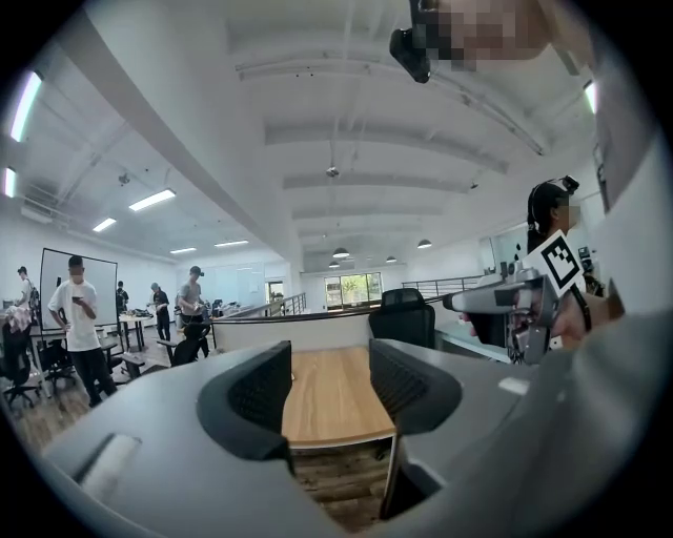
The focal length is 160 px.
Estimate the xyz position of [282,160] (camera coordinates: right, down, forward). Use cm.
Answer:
(-105.1, -218.7, 282.2)

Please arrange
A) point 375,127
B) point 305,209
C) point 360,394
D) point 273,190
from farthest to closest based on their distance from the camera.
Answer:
point 305,209 → point 273,190 → point 375,127 → point 360,394

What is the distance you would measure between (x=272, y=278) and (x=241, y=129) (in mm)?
4971

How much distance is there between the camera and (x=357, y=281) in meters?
6.278

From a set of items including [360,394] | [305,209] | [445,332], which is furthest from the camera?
[305,209]

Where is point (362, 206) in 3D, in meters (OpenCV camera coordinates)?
(0.936, -1.951, 4.927)

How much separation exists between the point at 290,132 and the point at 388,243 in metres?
5.628

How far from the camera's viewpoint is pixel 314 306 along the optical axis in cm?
607.5

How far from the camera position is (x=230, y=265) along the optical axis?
5362 mm

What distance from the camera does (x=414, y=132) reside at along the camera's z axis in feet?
7.223

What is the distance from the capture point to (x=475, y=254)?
4534mm

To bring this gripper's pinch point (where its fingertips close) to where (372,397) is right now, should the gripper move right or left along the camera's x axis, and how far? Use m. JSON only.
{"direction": "right", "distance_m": 0.154}

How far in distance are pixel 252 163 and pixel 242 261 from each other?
177.38 inches

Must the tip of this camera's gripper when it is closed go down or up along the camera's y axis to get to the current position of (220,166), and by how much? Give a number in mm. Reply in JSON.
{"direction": "up", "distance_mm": 940}

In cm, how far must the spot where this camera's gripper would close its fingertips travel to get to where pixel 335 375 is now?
83.5

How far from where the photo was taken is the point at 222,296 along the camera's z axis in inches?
200.99

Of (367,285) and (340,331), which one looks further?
(367,285)

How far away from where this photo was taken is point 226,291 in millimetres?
5173

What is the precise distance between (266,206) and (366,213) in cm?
351.0

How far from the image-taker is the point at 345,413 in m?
0.460

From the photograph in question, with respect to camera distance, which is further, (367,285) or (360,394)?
(367,285)

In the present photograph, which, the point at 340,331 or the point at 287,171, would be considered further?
the point at 287,171

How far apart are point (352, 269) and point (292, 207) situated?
328.9 cm

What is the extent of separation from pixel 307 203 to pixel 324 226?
146.6cm

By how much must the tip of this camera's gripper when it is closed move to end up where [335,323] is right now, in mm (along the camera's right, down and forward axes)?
(11, 393, 1086)

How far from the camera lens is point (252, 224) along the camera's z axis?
2.047 m

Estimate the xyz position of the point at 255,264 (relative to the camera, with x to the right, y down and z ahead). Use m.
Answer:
(-2.896, -0.071, 5.499)
